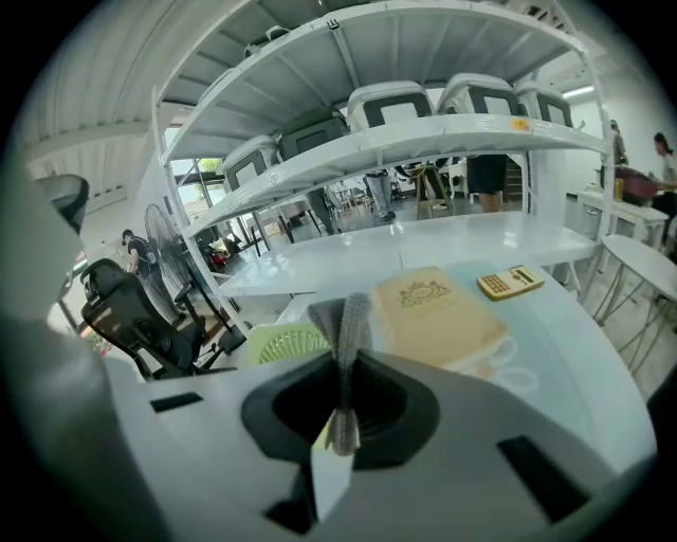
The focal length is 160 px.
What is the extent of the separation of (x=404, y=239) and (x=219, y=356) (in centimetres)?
183.7

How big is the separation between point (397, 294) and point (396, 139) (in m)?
0.354

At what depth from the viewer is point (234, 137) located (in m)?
0.666

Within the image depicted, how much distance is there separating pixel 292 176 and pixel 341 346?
0.454m

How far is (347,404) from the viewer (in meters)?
0.089

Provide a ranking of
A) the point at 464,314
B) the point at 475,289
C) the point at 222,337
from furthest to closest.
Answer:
1. the point at 222,337
2. the point at 475,289
3. the point at 464,314

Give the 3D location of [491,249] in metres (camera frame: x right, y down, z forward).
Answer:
(0.495, -0.063, 0.421)

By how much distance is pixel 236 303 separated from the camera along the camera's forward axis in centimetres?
207.0

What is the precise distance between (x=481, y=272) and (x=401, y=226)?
2.109ft

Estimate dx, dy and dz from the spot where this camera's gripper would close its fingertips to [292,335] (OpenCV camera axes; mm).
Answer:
(-43, 12, 37)

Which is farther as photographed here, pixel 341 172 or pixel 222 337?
pixel 222 337

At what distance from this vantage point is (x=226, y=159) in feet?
1.886

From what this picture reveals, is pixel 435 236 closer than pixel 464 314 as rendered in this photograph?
No

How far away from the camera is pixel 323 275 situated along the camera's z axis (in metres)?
0.583

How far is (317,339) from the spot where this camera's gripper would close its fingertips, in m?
0.038

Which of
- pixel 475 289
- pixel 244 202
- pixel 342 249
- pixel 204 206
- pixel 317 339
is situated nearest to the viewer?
pixel 317 339

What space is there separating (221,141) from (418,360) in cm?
125.2

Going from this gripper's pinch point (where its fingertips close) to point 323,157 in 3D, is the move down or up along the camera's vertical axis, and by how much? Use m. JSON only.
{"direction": "up", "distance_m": 0.336}

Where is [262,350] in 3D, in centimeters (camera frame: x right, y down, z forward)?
(-8.8, 9.0, 15.0)

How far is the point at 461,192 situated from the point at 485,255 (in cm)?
423.0

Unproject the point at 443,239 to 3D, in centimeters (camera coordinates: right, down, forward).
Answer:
(41.0, -11.6, 58.9)

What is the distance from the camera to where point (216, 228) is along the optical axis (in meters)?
3.442

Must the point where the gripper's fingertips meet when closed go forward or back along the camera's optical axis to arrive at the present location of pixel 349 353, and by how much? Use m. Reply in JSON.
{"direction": "back", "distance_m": 0.019}

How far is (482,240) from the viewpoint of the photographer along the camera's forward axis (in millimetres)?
488

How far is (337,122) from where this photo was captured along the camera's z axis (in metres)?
0.477

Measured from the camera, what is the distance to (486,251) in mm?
417
